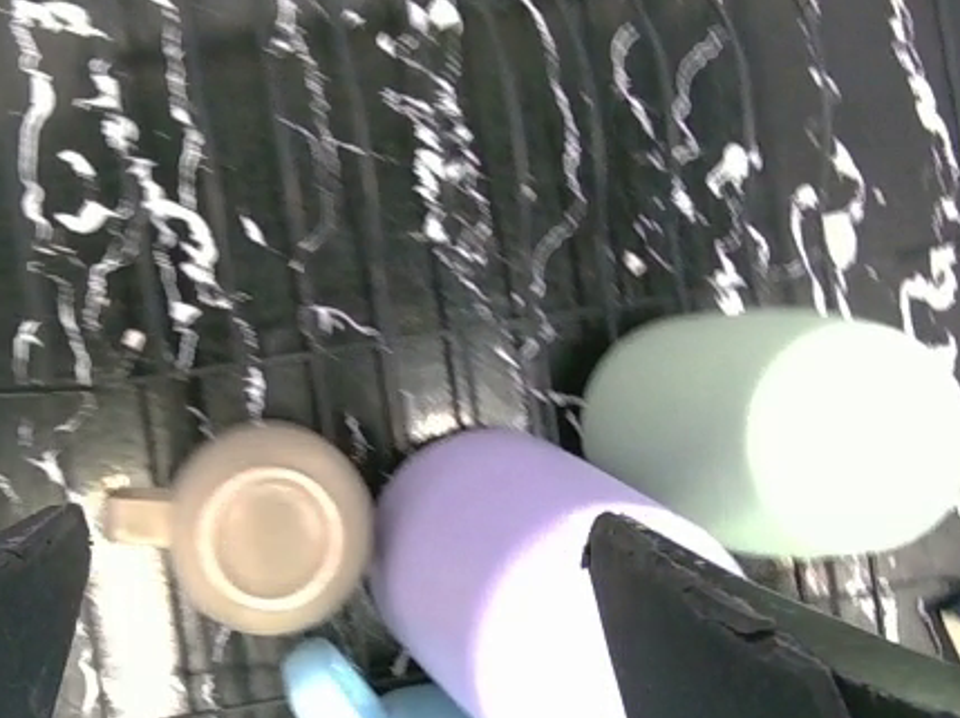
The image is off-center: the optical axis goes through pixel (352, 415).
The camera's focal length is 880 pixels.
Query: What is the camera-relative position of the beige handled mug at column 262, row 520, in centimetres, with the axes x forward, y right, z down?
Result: (24.5, -2.5, 2.9)
